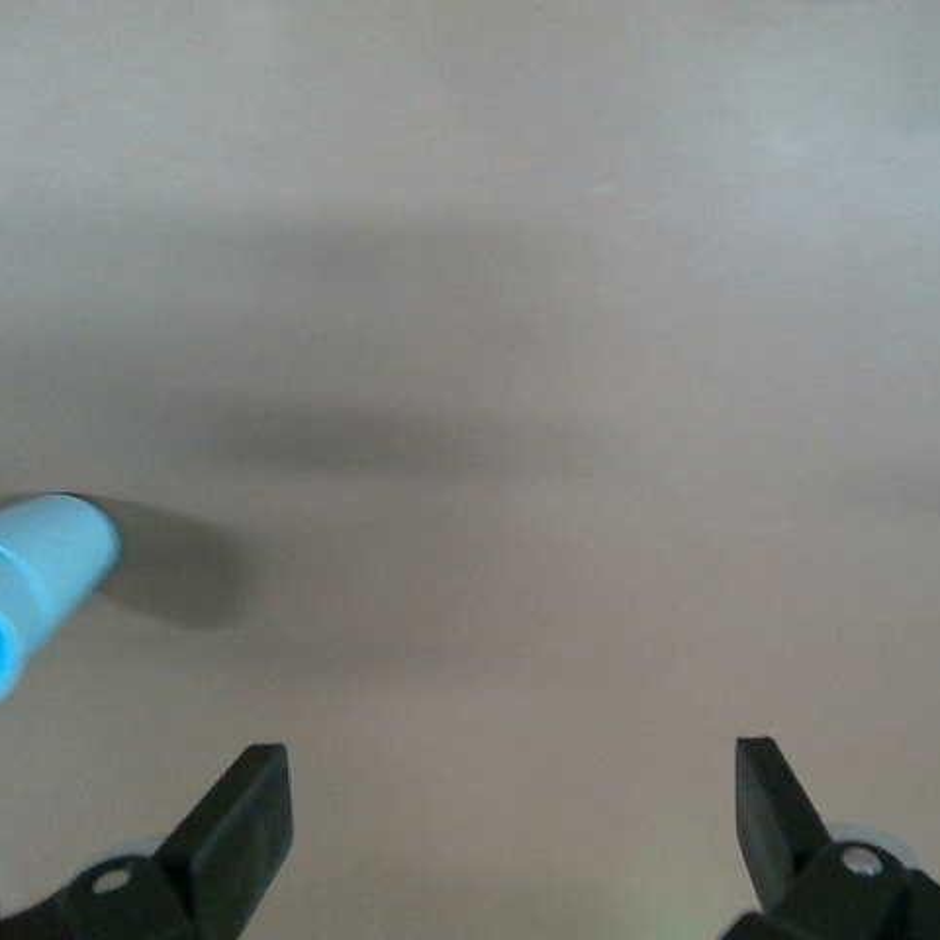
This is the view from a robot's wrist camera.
- Side of the light-blue cup @ [20, 566] with respect to the end effector: left or right?
Options: right | left
- left
- Is the light-blue cup @ [20, 566] beyond where the jaws end up after a 9.6 cm advance along their pointing direction?
Options: No | Yes
- Yes
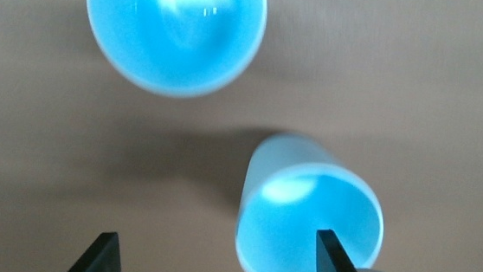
- Side of the light-blue cup @ [178, 3] with respect to the end effector: left or right?
Options: right | left
- left
- Is the light-blue cup @ [178, 3] beyond where the jaws end up after a 18 cm advance along their pointing direction?
Options: No | Yes
- No
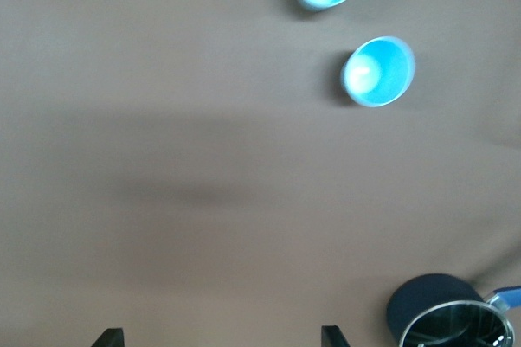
- Side of the light-blue cup @ [377, 73] with respect to the end effector: left or right?
Options: right | left
- right
- Is the light-blue cup @ [377, 73] beyond where the jaws end up after a 50 cm advance along their pointing direction?
Options: No | Yes
- No
